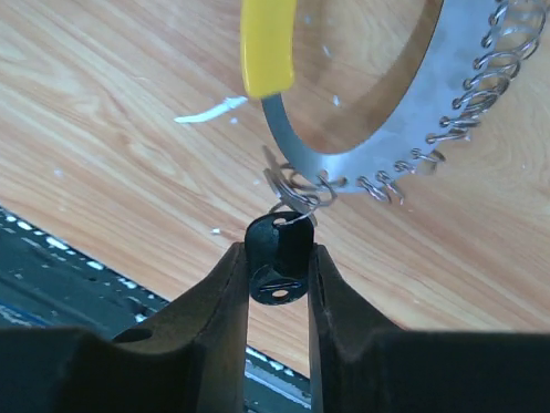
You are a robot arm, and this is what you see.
Let me know the depth of the spot at pixel (151, 90). Measure in cm.
Answer:
19.0 centimetres
Distance of the spot at pixel (270, 278) from the lens? Measure in cm.
Answer:
13.9 centimetres
Which of the spot at pixel (125, 79) or the spot at pixel (462, 42) is the shorter distance from the camera?
Answer:
the spot at pixel (462, 42)
For this image, determine the depth of the spot at pixel (407, 177). Measure in cm.
Answer:
19.5 centimetres
depth from camera for the spot at pixel (293, 218)
Measure in cm.
Answer:
13.2 centimetres
In this image, is the spot at pixel (517, 264) over 49 centimetres away from the camera? (Y/N)
Answer:
N
